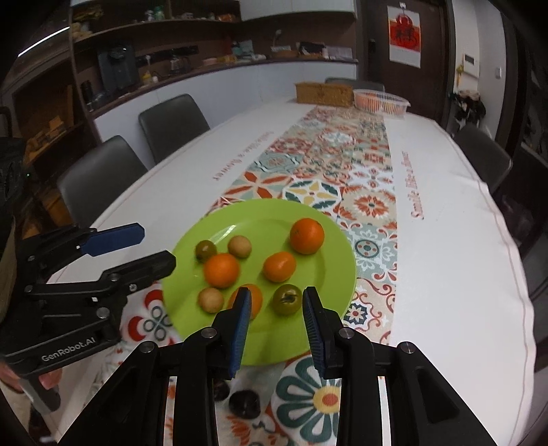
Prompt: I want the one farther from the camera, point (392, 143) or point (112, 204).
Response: point (392, 143)

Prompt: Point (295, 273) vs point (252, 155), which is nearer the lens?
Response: point (295, 273)

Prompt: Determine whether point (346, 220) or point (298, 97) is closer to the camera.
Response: point (346, 220)

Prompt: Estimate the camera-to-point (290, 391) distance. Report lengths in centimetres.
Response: 15.1

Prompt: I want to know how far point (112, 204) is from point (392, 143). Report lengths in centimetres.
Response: 74.4

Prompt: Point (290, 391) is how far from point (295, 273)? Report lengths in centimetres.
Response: 12.6

